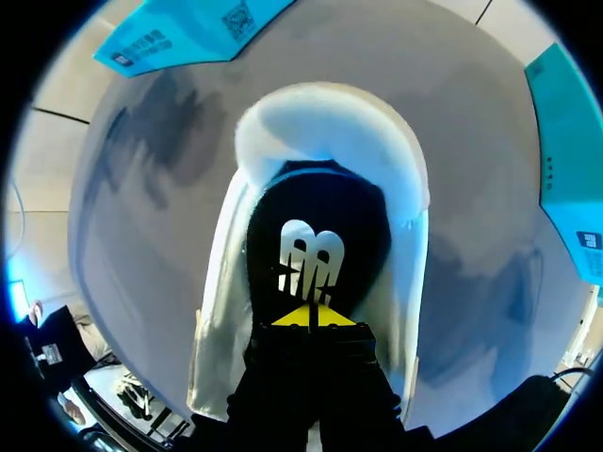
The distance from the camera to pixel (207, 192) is 6 in.
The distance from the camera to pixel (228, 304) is 3 in.
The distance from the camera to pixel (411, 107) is 5 in.
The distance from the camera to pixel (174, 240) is 7 in.
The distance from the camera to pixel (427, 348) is 6 in.
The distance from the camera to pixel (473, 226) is 5 in.
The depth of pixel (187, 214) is 6 in.
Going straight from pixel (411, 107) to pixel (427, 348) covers 9 in.
